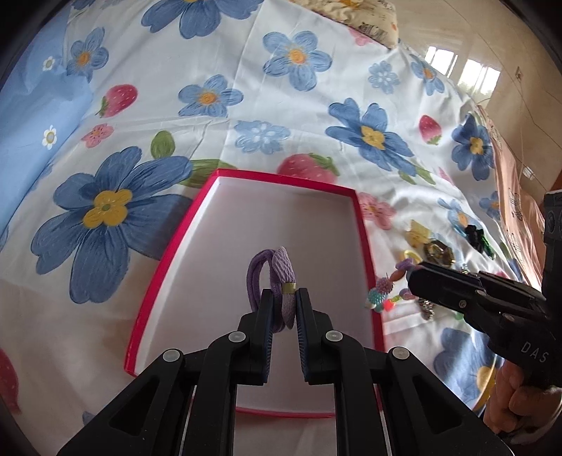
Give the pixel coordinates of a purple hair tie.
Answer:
(272,281)

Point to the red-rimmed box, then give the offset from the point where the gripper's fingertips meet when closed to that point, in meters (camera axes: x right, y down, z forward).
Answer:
(361,225), offset (0.099, -0.054, 0.136)

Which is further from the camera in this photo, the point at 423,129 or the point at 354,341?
the point at 423,129

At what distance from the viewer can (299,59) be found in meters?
0.38

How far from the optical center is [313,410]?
0.461 feet

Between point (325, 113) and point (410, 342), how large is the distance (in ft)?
1.73

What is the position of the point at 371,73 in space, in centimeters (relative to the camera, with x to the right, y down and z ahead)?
(24.4, -47.0, 43.9)

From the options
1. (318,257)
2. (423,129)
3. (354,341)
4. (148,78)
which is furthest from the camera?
(423,129)

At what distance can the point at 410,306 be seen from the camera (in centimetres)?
22.3

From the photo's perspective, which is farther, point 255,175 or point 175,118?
point 175,118

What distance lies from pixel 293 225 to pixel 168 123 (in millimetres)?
327

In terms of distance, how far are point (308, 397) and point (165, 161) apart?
37.5 centimetres

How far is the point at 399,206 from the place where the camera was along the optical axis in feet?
1.16

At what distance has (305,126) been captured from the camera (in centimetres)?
45.3

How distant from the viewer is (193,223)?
0.820 ft

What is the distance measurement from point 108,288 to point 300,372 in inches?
8.21

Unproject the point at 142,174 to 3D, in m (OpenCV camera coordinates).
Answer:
(-0.221, -0.103, 0.275)

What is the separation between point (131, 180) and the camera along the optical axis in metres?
0.26

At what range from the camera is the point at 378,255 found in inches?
10.74
